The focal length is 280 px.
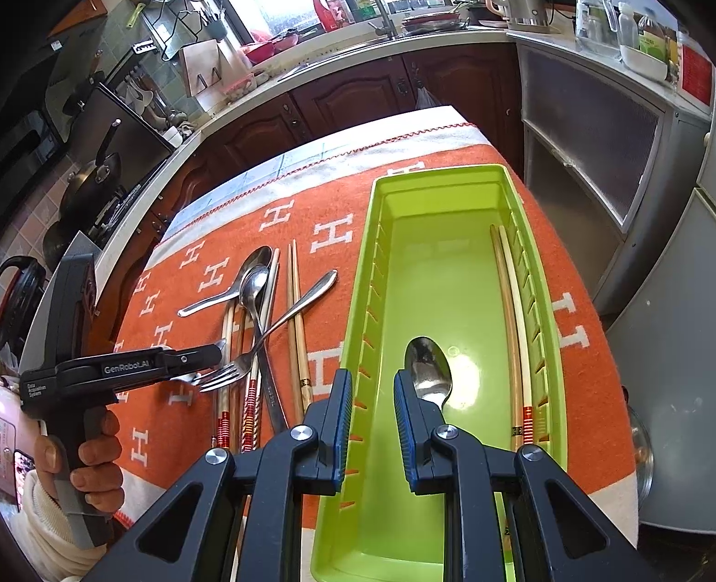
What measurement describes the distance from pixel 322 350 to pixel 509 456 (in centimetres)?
16.9

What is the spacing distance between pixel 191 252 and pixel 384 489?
1.452 feet

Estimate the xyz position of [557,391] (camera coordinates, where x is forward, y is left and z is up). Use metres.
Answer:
(0.104, -0.095, -0.047)

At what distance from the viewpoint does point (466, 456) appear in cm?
6.5

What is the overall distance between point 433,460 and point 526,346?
12.3 cm

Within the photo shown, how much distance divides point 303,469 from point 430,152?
368mm

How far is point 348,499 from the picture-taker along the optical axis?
0.129m

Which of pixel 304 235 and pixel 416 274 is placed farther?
pixel 304 235

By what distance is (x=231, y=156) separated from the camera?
89.5 cm

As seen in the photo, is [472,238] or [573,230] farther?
[573,230]

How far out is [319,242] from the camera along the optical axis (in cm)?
29.5

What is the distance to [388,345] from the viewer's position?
19.9 cm

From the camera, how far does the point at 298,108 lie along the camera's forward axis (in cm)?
77.9

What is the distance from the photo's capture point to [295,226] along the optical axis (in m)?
0.328

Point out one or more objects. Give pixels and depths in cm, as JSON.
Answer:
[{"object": "big spoon", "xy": [429, 367], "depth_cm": 16.6}]

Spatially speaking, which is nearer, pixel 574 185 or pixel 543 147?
pixel 574 185

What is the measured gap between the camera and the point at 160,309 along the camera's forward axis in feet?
1.180

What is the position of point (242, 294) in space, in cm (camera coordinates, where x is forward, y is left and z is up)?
(27.7, 12.0, -0.2)
